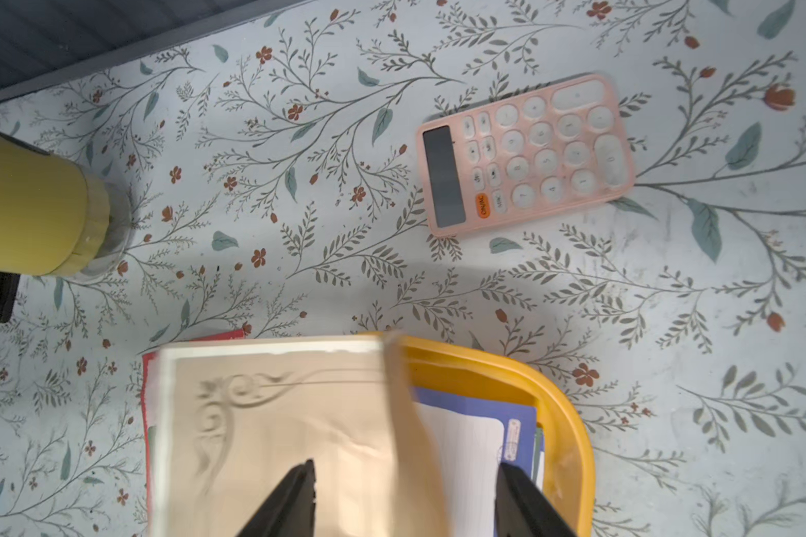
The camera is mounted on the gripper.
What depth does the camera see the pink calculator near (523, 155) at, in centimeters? It's roughly 24.9 centimeters from the lens.
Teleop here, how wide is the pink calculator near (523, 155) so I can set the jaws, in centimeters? Roughly 8.8 centimeters.
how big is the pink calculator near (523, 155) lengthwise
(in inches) Roughly 5.6 inches at its longest.
